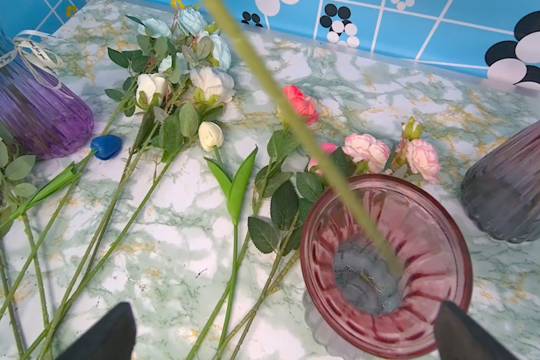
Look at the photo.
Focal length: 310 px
<question>Figure out whether the pink vase @ column 314, row 255 lies left or right of the hand.</question>
<answer>right</answer>
<question>how far ahead along the gripper direction is the pink vase @ column 314, row 255
Answer in cm. No need to be exact. Number only.</question>
<answer>8</answer>
